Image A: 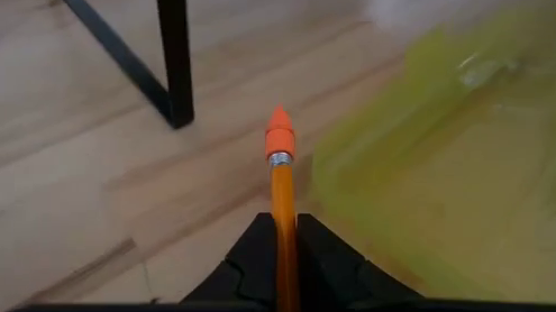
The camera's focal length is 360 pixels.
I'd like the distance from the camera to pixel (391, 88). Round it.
22 centimeters
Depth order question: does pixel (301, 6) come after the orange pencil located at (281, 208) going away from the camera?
yes
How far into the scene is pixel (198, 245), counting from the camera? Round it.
14 centimeters
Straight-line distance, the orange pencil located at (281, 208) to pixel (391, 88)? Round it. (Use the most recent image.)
14 centimeters
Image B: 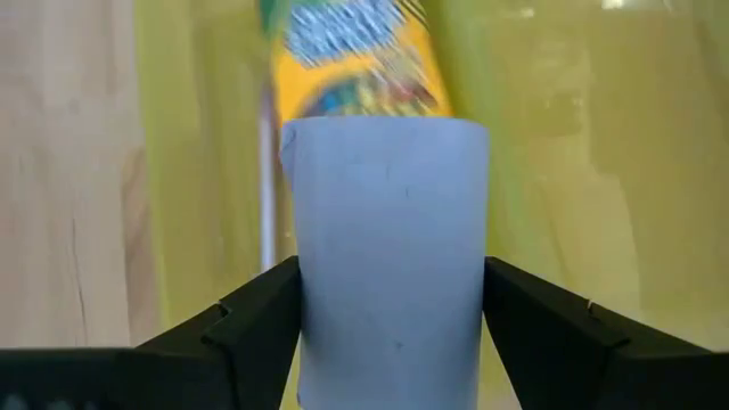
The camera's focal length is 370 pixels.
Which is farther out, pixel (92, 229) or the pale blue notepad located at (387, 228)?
pixel (92, 229)
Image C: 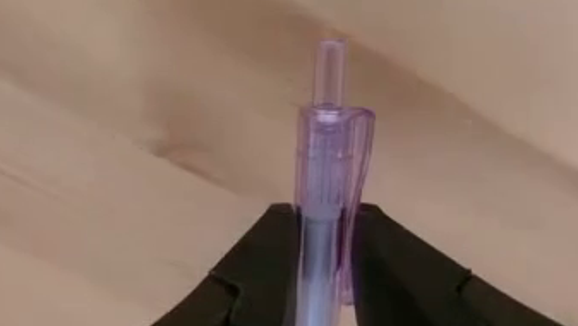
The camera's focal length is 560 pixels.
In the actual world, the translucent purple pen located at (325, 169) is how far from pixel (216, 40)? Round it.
4 centimeters
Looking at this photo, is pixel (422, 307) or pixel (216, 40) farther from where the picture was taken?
pixel (216, 40)
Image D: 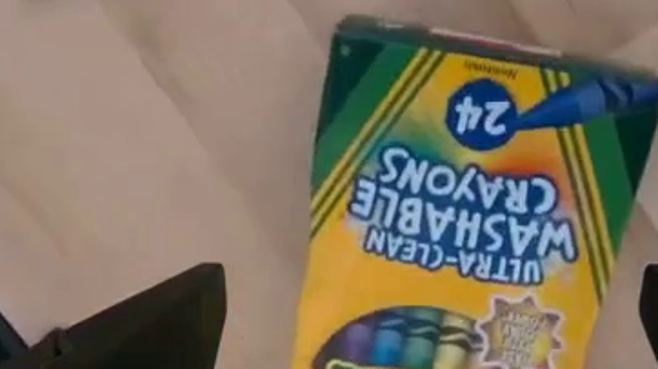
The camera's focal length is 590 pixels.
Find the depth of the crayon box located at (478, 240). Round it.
13 centimeters
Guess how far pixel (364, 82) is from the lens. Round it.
13 centimeters
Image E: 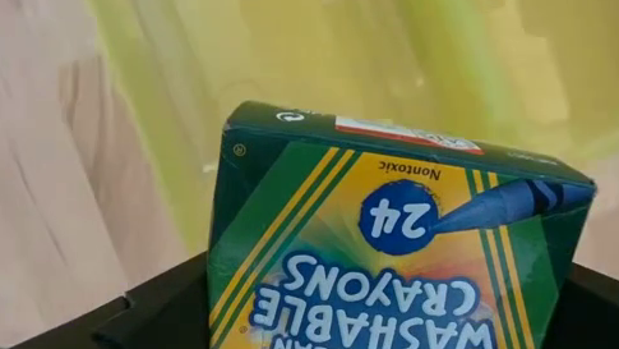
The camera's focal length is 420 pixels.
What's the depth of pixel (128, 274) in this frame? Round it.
20 centimeters
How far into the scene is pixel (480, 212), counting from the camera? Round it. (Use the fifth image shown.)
7 centimeters
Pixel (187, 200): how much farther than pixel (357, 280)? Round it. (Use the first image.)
9 centimeters
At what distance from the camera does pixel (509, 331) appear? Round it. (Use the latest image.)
8 centimeters
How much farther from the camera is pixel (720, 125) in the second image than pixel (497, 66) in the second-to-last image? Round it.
5 centimeters
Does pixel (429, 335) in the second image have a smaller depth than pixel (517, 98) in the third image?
yes
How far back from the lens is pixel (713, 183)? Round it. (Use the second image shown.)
17 centimeters
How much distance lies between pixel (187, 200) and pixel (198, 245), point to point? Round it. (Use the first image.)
2 centimeters
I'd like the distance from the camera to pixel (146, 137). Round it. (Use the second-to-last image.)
17 centimeters
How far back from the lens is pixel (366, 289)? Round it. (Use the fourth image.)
14 centimeters
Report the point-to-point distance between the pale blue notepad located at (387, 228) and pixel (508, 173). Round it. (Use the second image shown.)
12 centimeters
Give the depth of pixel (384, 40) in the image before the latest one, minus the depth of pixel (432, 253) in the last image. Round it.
5 centimeters
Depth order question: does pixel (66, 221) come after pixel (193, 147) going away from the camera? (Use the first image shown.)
no
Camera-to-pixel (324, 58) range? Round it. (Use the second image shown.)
16 centimeters
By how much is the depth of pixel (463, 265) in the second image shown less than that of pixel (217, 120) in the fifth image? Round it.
12 centimeters
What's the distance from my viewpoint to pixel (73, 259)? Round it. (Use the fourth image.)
19 centimeters
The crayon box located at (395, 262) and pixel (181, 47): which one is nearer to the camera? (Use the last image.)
the crayon box located at (395, 262)
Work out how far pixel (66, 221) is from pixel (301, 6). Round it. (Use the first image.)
21 centimeters
